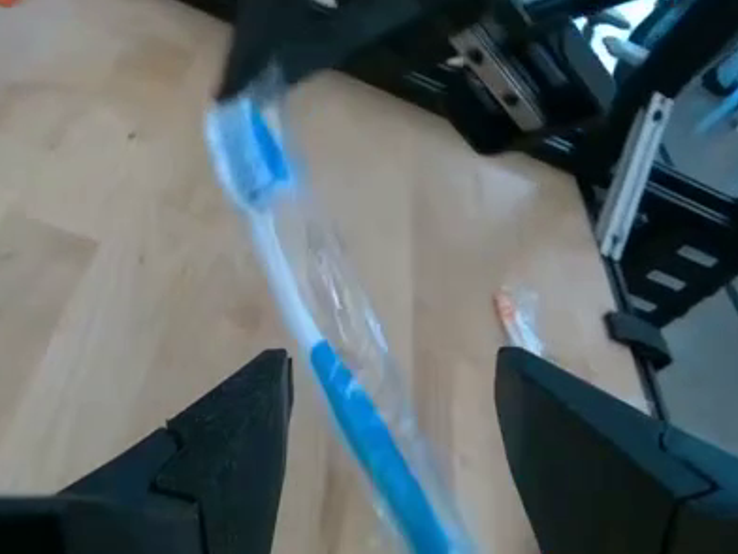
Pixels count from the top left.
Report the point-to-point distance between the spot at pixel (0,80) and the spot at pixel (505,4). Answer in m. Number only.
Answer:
0.315
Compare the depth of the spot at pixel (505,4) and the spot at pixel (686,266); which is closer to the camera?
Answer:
spot at pixel (505,4)
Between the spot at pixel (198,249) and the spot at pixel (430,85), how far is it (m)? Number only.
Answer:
0.309
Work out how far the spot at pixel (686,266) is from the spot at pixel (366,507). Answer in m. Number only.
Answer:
0.528
